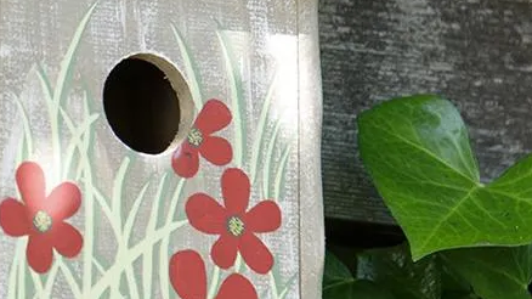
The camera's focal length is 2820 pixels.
The birdhouse at [62, 174] appears at a camera distance of 83 cm.
In this photo, of the surface at [462, 13] and the surface at [180, 122], the one closer to the camera is the surface at [180, 122].
Seen from the camera, the surface at [148, 190] lies at a depth of 84 cm.
In this image, the depth of the circular entry hole is roughly 90 cm.
Seen from the camera, the surface at [73, 95] lies at a depth of 83 cm.
